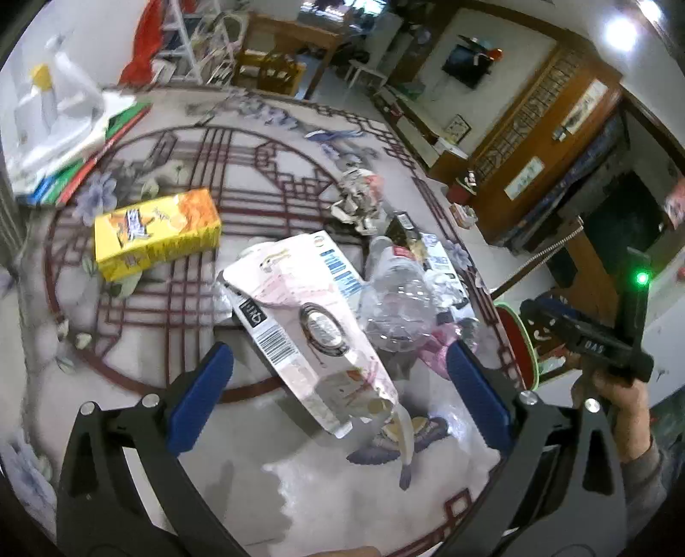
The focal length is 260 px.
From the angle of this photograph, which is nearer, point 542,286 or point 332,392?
point 332,392

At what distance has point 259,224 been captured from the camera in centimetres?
29.8

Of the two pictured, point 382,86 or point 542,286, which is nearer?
point 542,286

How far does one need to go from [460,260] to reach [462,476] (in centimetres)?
34.7

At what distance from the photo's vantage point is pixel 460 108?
2.437 meters

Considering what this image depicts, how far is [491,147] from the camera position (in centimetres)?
211.4

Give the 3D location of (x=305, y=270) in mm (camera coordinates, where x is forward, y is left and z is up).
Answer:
(197, 26, -1)

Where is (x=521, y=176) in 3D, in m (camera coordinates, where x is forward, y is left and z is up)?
(1.876, -1.649, 0.843)

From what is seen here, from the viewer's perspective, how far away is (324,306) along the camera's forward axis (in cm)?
18.7

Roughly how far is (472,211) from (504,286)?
66.13 inches

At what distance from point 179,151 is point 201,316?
26.5 centimetres

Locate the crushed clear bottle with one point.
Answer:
(396, 296)

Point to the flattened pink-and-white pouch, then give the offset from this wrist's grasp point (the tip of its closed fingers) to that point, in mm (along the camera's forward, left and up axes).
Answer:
[308, 317], offset (40, 20, 3)

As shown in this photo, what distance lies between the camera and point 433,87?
109.99 inches

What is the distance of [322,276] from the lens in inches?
8.06

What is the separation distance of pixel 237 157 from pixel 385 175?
0.931ft

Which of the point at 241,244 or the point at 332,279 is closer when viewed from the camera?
the point at 332,279

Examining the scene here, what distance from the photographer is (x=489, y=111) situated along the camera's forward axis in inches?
82.36

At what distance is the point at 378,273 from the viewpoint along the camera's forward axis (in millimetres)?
219
